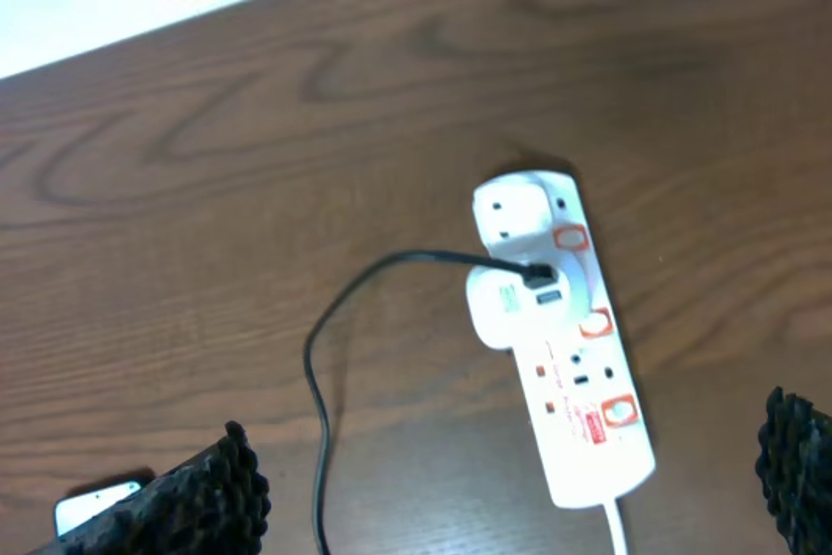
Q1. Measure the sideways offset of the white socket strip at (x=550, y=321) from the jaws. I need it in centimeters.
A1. Right: 3.1cm.

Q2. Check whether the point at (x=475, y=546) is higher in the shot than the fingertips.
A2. No.

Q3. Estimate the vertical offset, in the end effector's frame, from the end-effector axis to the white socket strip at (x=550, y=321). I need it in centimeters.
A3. Down: 6.8cm.

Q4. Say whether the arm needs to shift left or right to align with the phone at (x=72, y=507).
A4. Left.

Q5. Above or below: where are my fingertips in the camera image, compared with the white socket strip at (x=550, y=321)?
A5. Below.

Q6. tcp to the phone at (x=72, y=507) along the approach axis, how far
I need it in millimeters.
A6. 185mm.

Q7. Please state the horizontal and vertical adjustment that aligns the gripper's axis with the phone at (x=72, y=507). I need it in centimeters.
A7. Left: 30.3cm, down: 22.8cm.

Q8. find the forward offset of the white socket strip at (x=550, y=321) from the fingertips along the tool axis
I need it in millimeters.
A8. 175mm.

